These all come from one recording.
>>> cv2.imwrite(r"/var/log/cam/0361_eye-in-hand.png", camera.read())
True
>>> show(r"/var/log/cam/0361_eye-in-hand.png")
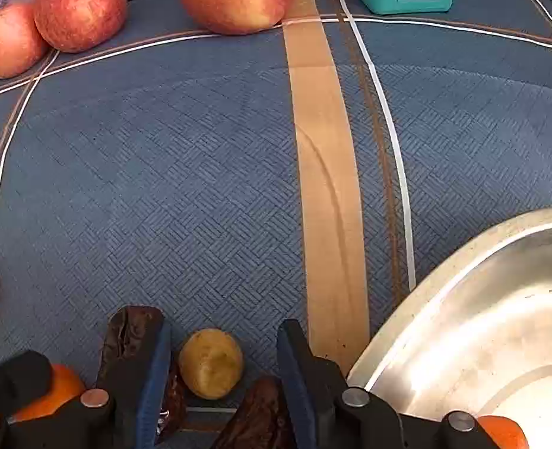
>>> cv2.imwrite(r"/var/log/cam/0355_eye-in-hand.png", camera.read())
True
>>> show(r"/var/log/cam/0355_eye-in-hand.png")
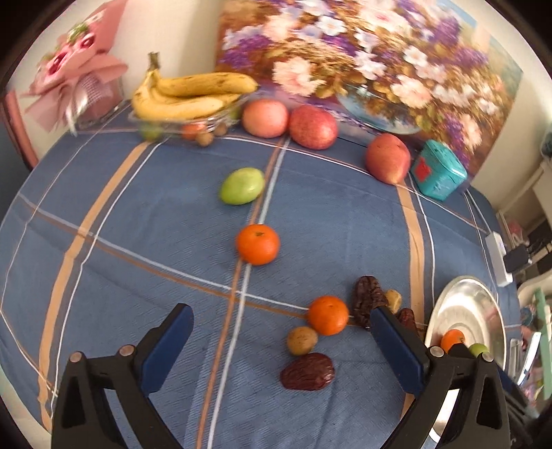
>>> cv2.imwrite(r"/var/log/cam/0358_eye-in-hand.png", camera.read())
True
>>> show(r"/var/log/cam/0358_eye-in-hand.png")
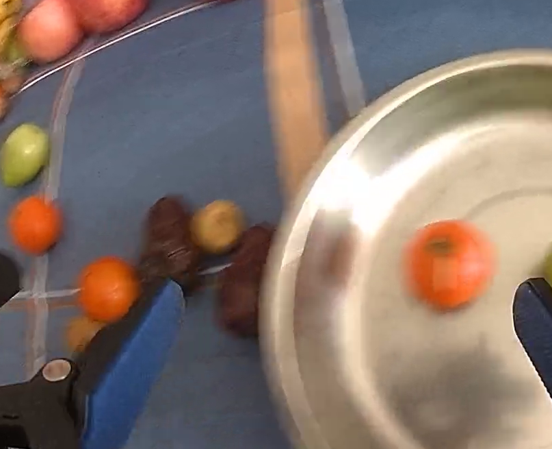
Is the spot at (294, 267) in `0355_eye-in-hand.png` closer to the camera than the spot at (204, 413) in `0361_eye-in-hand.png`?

no

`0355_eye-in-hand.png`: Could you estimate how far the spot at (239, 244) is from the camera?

roughly 0.195 m

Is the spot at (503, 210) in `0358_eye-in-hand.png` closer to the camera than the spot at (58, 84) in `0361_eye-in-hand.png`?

yes

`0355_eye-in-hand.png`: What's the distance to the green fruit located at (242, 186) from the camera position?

roughly 0.222 m

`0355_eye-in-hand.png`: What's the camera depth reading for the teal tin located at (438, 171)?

roughly 0.268 m

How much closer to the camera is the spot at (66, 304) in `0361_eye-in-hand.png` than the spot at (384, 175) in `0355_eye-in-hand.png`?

0.134 m

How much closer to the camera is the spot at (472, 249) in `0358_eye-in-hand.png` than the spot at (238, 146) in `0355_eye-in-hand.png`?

0.140 m

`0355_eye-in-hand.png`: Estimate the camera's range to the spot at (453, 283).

roughly 0.196 m

